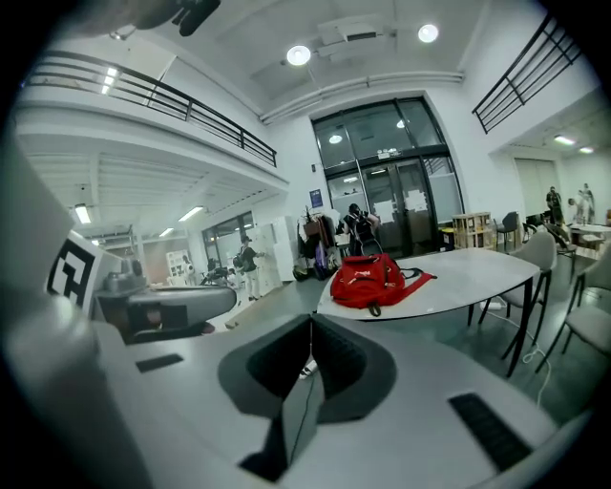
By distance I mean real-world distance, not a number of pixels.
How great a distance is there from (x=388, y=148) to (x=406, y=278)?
156.18 inches

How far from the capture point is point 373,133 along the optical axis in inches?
125.98

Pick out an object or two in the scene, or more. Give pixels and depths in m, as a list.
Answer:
- red backpack (373, 282): 0.637 m

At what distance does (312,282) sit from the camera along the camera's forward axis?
3.24 metres

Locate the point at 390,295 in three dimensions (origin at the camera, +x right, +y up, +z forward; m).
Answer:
(0.321, -0.210, 0.518)

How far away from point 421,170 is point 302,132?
3.39 metres

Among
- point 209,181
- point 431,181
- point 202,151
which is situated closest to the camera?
point 202,151

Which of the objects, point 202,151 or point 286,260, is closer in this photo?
point 202,151

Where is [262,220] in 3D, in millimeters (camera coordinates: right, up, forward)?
(-1460, 694, 4148)

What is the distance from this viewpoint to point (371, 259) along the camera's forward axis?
0.76 metres

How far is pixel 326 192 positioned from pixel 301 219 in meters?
0.95

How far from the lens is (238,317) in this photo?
7.871 ft

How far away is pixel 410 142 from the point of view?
9.563 feet

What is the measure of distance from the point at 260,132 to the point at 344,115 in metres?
2.49

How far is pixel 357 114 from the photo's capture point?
323.8 centimetres

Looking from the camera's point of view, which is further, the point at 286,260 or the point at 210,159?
the point at 286,260

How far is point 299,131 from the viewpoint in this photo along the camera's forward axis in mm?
3532

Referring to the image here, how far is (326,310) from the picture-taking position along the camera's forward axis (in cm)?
58.6
